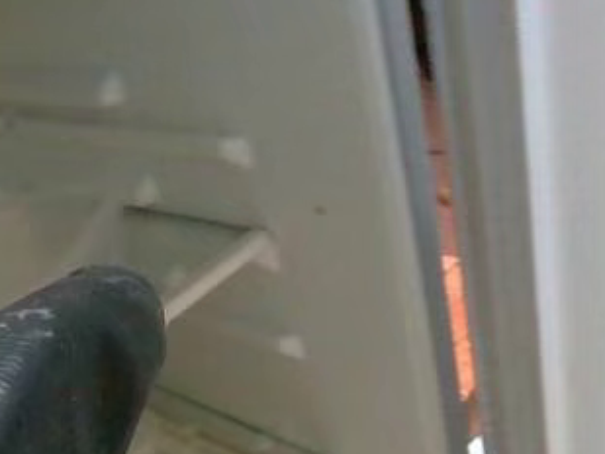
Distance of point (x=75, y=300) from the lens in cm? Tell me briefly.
8.4cm.
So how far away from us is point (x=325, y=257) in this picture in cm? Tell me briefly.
Around 43.3cm.
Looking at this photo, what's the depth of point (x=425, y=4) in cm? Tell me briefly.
Approximately 32.4cm.
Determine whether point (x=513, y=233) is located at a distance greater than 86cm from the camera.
no
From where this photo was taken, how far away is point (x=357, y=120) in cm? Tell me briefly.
Roughly 37.1cm from the viewpoint.
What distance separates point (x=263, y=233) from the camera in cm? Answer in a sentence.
The depth is 45.1cm.
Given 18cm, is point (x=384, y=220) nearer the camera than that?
no
